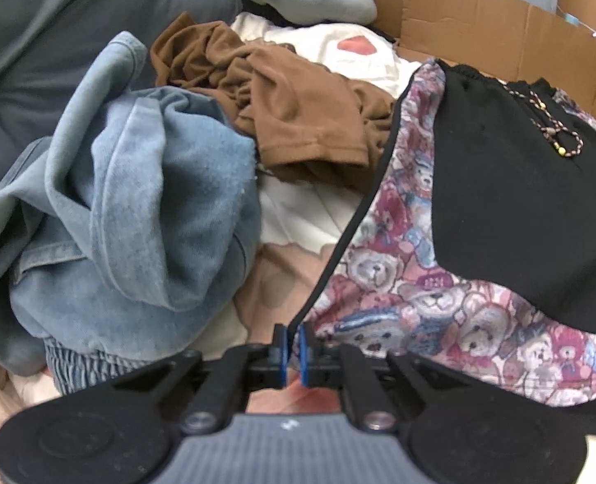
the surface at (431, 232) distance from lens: 244 mm
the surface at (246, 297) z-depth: 195 mm
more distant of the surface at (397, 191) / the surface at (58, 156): The surface at (397, 191)
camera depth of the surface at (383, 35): 502 mm
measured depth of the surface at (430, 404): 60 mm
